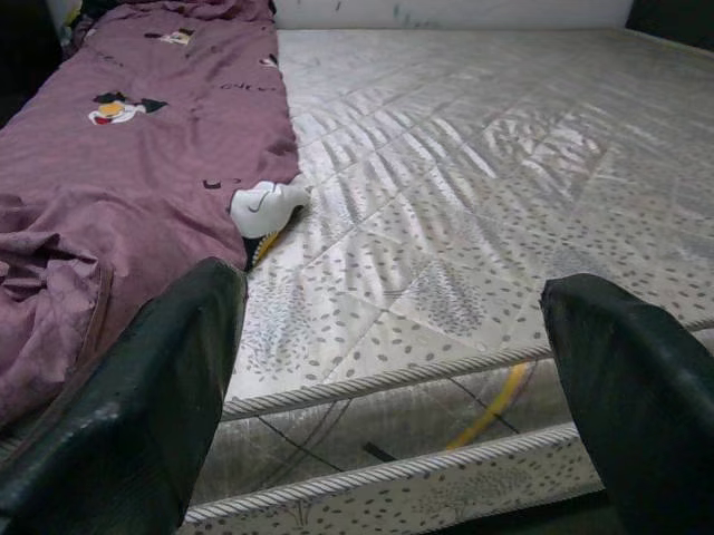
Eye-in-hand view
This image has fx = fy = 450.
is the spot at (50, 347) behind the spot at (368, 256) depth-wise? no
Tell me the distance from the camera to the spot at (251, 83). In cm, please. 86.0
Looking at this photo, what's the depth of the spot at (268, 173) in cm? 52.5
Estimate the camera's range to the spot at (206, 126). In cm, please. 68.0
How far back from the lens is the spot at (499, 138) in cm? 73.7
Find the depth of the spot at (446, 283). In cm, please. 43.5
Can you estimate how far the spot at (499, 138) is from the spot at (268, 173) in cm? 40.8
